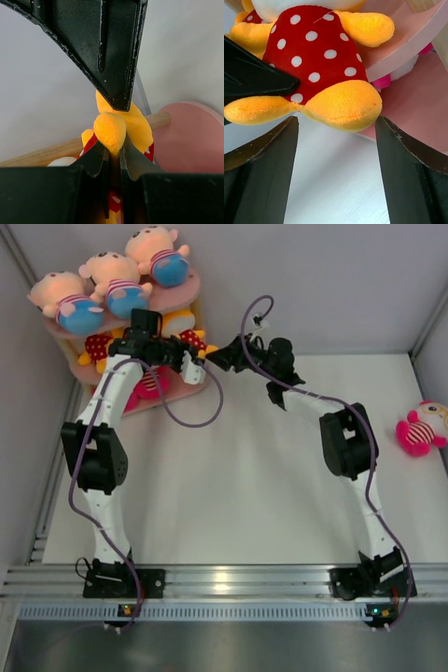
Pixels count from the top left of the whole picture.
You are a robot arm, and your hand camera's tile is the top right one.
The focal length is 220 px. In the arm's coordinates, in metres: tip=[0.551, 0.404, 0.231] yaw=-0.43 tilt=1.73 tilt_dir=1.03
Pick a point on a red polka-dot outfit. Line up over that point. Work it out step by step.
Red polka-dot outfit: at (311, 48)
Going straight down, the gripper lands at: (336, 119)
Error right in the image: about 0.005 m, after correcting for the viewing angle (in raw pixels, the point is left of the landing spot)
Error up in the image: about 0.037 m
Image right, in the arm's axes = (cos(yaw), sin(yaw)) = (cos(-0.43), sin(-0.43)) = (0.909, -0.417)
Image up, in the arm's axes = (-sin(yaw), cos(yaw)) = (0.417, 0.909)
Move = error right * image right + error up * image up = 0.005 * (0.909, -0.417) + 0.037 * (0.417, 0.909) = (0.020, 0.032) m
Target = tip + move = (0.551, 0.404) + (0.020, 0.032) = (0.571, 0.436) m
Length of the move = sqrt(0.020^2 + 0.032^2) = 0.038 m
Lined up before the move (within 0.02 m)? 0.038 >= 0.02, so no
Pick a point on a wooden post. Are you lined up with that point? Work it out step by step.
Wooden post: at (445, 36)
Going straight down, the gripper lands at: (336, 119)
Error right in the image: about 0.090 m
Error up in the image: about 0.077 m
Image right, in the arm's axes = (cos(yaw), sin(yaw)) = (cos(-0.43), sin(-0.43)) = (0.909, -0.417)
Image up, in the arm's axes = (-sin(yaw), cos(yaw)) = (0.417, 0.909)
Move = error right * image right + error up * image up = 0.090 * (0.909, -0.417) + 0.077 * (0.417, 0.909) = (0.114, 0.032) m
Target = tip + move = (0.551, 0.404) + (0.114, 0.032) = (0.665, 0.436) m
Length of the move = sqrt(0.114^2 + 0.032^2) = 0.118 m
Lined up (within 0.02 m)? 0.118 >= 0.02, so no
